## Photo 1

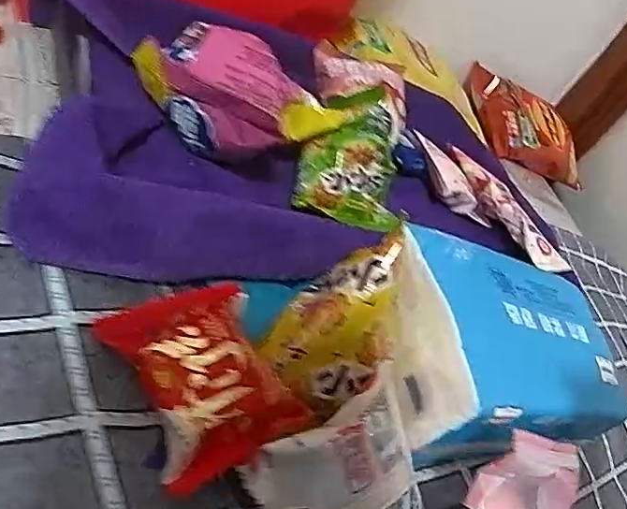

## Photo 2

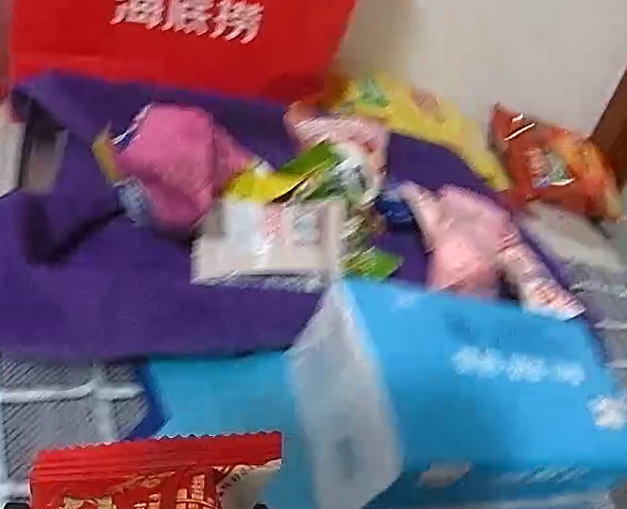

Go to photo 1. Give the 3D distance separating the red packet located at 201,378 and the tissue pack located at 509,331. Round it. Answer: 0.13m
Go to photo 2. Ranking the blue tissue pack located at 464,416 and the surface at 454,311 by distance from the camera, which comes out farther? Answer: the surface at 454,311
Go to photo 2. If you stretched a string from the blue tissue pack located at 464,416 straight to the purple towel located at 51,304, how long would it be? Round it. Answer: 0.15m
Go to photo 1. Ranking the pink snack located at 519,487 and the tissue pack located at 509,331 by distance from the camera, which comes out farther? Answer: the tissue pack
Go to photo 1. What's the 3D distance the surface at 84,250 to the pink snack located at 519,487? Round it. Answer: 0.18m
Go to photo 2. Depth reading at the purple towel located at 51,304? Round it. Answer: 0.19m
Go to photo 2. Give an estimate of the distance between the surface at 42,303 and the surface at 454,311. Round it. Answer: 0.16m
